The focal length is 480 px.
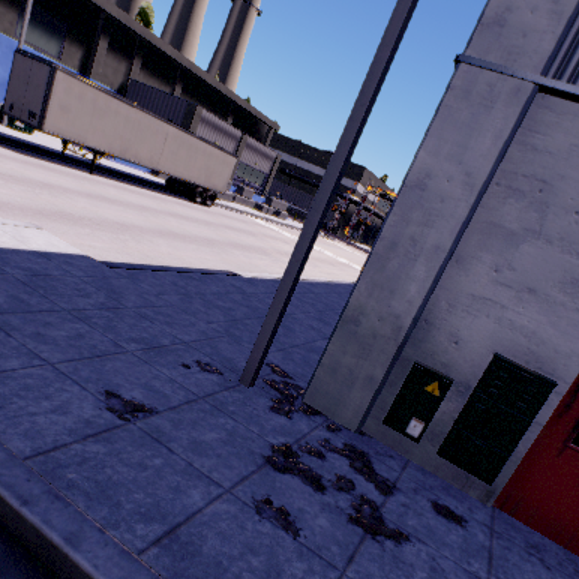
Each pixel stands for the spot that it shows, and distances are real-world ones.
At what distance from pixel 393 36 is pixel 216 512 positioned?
5.54m

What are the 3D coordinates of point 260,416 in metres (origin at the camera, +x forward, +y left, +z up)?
(6.06, 0.38, -1.67)

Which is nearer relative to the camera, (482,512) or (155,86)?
(482,512)

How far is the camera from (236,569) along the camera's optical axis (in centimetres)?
339

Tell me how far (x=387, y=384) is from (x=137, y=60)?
47.1 meters

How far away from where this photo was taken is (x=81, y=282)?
8.21 metres

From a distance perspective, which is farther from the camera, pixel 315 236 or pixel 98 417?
pixel 315 236

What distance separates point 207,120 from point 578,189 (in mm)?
42798

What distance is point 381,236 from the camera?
667 cm

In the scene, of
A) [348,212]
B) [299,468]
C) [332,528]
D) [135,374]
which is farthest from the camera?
[348,212]

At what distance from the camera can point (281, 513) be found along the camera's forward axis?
4.27 metres

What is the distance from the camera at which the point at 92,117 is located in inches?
947

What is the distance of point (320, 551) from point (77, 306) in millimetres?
5082

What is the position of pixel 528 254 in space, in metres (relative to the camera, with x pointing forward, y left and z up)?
(6.13, -2.96, 0.39)

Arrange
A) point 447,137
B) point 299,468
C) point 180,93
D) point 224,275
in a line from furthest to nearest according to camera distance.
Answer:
point 180,93 → point 224,275 → point 447,137 → point 299,468

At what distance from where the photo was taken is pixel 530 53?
237 inches

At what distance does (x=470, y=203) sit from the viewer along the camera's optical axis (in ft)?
20.4

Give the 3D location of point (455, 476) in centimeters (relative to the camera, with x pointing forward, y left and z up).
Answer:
(639, -230, -260)

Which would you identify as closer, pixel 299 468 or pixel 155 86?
pixel 299 468

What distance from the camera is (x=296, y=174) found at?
78937 millimetres

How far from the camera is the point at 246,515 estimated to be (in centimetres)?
405

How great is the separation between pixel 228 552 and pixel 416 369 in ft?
12.4

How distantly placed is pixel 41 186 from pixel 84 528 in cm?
1596
